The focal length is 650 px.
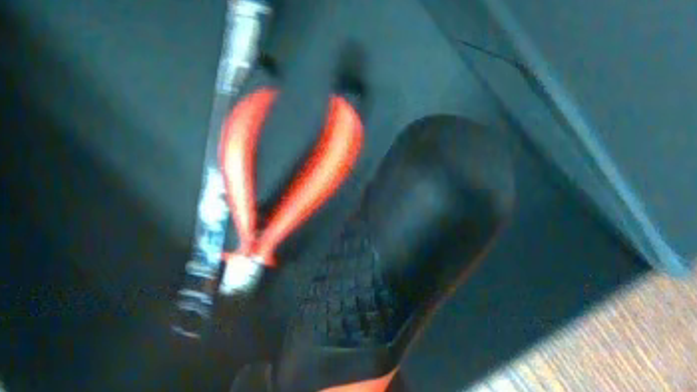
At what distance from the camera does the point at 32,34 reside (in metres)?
0.232

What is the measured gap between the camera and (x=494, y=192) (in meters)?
0.063

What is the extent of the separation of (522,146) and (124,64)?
157 millimetres

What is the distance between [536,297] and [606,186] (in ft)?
0.174

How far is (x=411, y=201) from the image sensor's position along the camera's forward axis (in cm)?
6.5

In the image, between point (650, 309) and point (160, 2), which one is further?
point (650, 309)

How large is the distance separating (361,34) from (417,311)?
18.4cm

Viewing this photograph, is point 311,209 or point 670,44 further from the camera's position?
point 311,209

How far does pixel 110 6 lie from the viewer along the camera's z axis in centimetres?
23.1

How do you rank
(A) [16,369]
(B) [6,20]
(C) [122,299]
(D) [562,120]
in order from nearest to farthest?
(D) [562,120] < (A) [16,369] < (B) [6,20] < (C) [122,299]

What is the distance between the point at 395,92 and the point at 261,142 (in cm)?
5.5

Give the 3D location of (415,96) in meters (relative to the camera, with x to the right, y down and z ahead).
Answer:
(0.025, -0.039, 0.249)

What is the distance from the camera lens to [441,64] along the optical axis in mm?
245

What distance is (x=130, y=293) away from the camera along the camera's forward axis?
0.271 m

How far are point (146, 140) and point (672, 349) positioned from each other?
9.67 inches

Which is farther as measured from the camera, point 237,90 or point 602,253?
point 237,90

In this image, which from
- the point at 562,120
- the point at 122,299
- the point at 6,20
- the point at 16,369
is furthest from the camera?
the point at 122,299

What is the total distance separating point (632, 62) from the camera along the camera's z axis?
0.177m

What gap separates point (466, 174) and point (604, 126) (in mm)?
127

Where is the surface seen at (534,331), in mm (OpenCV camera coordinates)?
(58, 42, 206)

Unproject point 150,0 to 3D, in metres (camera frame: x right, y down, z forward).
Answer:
(-0.073, -0.072, 0.231)

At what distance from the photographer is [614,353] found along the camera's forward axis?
29.6 centimetres

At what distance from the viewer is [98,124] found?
0.807ft
